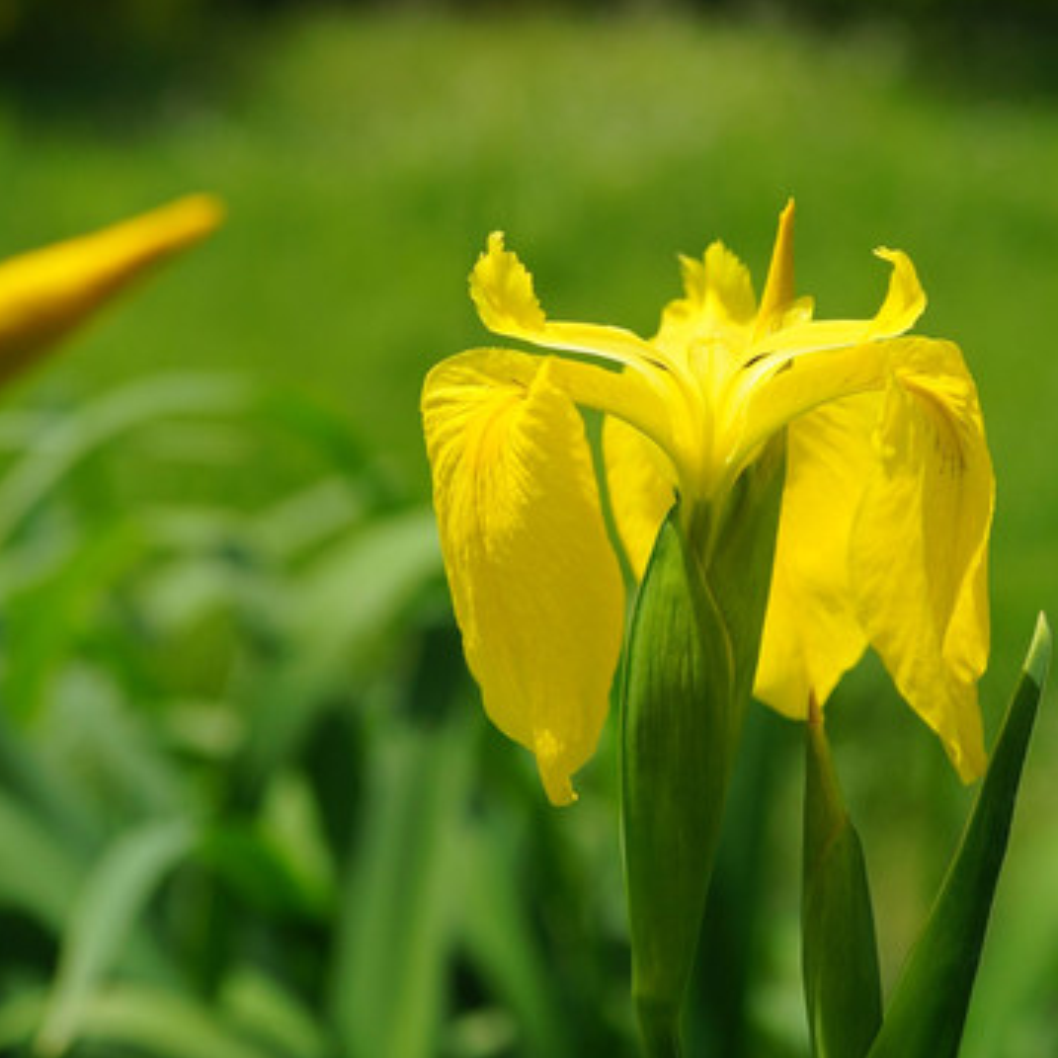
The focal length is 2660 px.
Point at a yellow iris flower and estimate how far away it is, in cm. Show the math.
Position in the image: (689, 451)
Opposite edges: (434, 475), (991, 511)
Size in the image = sqrt((991 - 434)**2 + (511 - 475)**2) = 558 px
Real size ~ 6.8 cm
Distance from the camera = focal length * real size / size in the image = 2660 * 6.8 / 558 = 32.4 cm
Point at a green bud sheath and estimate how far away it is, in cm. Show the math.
Position in the image: (671, 760)
Opposite edges: (665, 1000), (677, 511)
Size in the image = sqrt((677 - 665)**2 + (1000 - 511)**2) = 489 px
Real size ~ 5.9 cm
Distance from the camera = focal length * real size / size in the image = 2660 * 5.9 / 489 = 32.1 cm
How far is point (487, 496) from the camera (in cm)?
32.1
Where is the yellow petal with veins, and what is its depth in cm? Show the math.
Position in the image: (526, 555)
Opposite edges: (484, 348), (567, 801)
Size in the image = sqrt((567 - 484)**2 + (801 - 348)**2) = 461 px
Real size ~ 5.5 cm
Distance from the camera = focal length * real size / size in the image = 2660 * 5.5 / 461 = 31.7 cm
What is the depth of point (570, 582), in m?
0.32
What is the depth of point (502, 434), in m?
0.33
